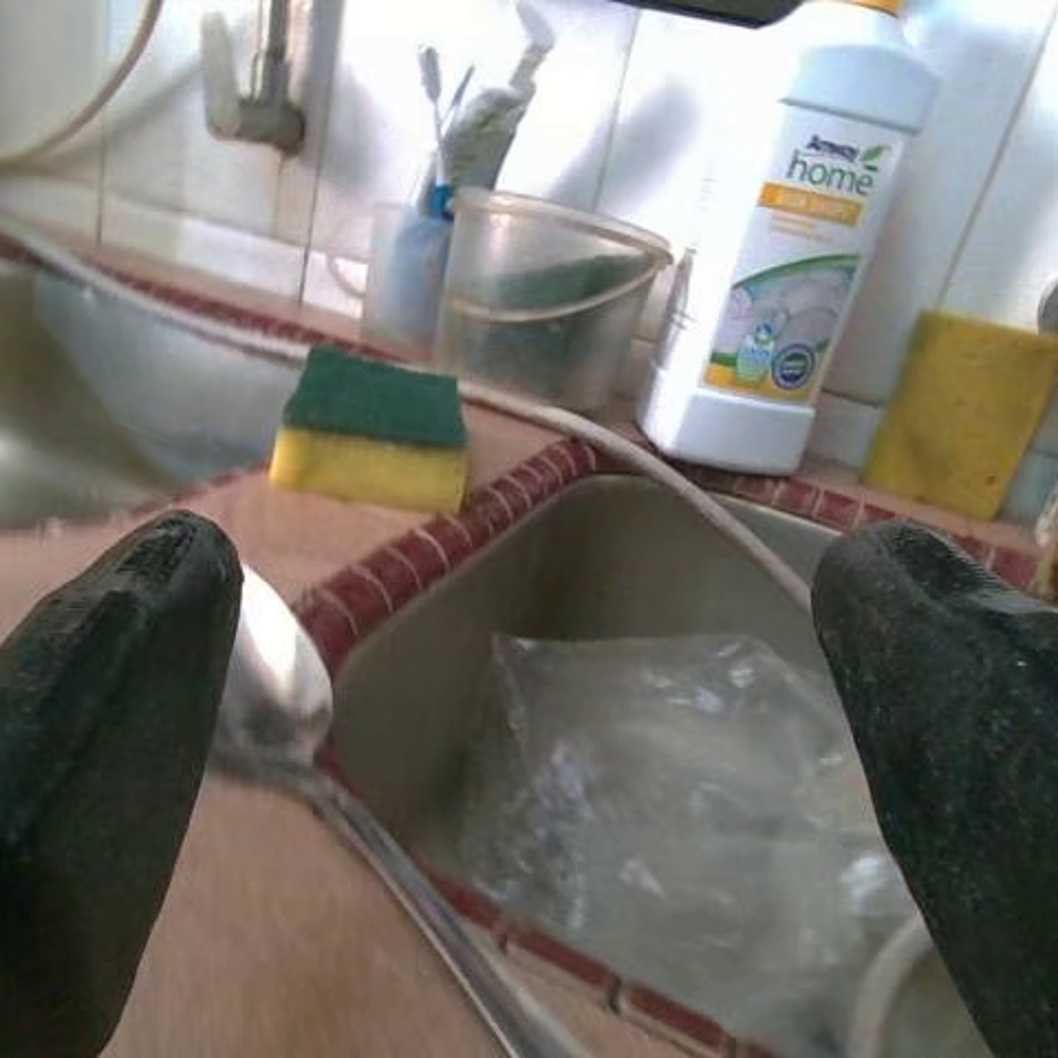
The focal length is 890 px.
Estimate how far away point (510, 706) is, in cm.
37.8
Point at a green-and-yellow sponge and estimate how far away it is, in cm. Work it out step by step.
Position in the image: (373, 430)
Opposite edges: (285, 413), (465, 449)
Apparent span = √((465 − 285)² + (449 − 413)²) = 184 px
True span ≈ 6.3 cm
Depth = focal length × true span / apparent span = 890 × 6.3 / 184 = 30.5 cm
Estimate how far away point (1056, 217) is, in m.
0.418
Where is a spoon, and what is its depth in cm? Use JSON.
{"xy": [274, 710], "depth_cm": 17.7}
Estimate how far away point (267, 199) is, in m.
0.605
